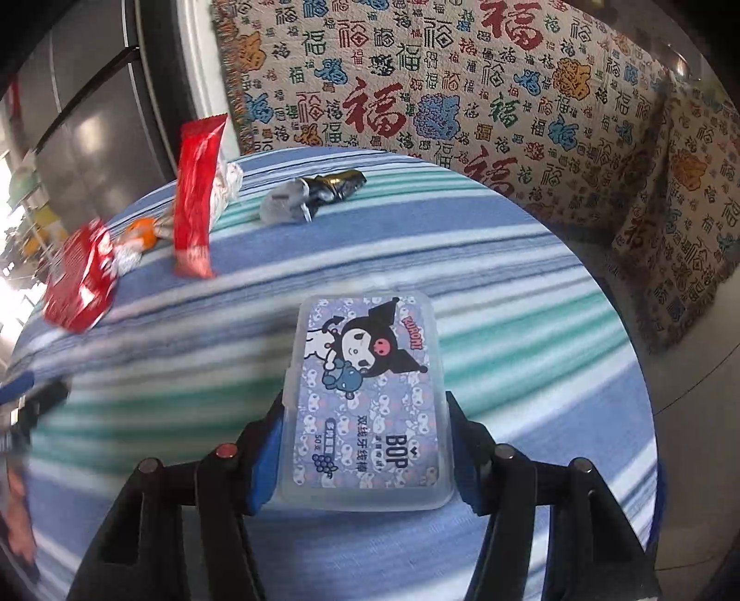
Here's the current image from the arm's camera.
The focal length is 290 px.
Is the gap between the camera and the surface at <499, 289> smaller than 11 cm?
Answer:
no
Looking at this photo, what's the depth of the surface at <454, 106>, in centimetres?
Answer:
It's about 40 cm away.
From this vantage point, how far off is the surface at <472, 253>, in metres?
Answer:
About 0.19 m from the camera.
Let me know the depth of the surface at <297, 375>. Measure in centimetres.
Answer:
The surface at <297, 375> sits about 10 cm away.
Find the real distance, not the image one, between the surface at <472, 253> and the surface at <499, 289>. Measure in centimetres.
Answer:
I'd say 4 cm.
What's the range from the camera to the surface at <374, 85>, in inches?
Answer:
Approximately 15 in.
